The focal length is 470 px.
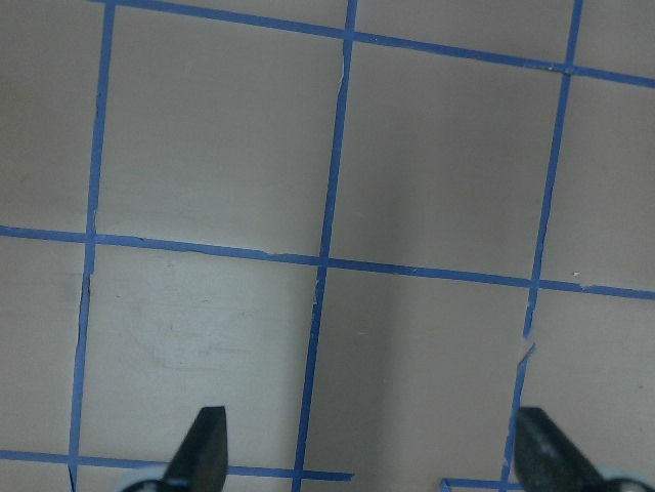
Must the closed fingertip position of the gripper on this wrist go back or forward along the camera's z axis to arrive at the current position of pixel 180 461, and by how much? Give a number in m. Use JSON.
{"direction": "back", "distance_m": 0.046}

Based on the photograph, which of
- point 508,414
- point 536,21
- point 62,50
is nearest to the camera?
point 62,50

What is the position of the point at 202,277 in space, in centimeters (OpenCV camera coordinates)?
(-13.7, 3.4, 49.8)

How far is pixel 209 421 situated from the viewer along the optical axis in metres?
0.134

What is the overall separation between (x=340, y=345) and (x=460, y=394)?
0.149 metres

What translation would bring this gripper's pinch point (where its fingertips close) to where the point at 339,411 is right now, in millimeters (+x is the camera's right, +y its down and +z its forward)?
(-4, 126, 364)

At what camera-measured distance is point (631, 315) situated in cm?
54.8

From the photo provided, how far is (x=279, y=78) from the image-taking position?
48.8 centimetres

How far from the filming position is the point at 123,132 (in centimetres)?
47.8

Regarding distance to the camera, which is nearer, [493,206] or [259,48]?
[259,48]

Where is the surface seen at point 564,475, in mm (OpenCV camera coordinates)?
(56, 55, 113)

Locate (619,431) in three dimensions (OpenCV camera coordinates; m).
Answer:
(0.341, 0.220, 0.559)

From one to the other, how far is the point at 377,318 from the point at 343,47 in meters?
0.289

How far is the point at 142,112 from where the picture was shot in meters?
0.478

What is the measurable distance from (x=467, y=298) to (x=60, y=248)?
17.05 inches

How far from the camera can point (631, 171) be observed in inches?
21.00

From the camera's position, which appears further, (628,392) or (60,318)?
(628,392)

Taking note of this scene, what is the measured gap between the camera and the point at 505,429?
54.5 centimetres

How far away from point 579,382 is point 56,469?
1.928 ft

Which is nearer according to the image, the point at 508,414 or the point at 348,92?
the point at 348,92

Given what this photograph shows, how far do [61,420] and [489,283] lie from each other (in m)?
0.483

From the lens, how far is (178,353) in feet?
1.647

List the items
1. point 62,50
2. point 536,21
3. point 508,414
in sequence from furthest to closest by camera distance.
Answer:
point 508,414 → point 536,21 → point 62,50

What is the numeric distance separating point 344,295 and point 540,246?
0.228 meters

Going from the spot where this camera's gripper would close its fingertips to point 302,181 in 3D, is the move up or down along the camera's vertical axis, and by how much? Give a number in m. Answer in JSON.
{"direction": "up", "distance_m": 0.125}

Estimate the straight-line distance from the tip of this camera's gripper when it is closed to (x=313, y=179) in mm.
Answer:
364

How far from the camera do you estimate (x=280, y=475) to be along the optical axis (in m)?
0.524
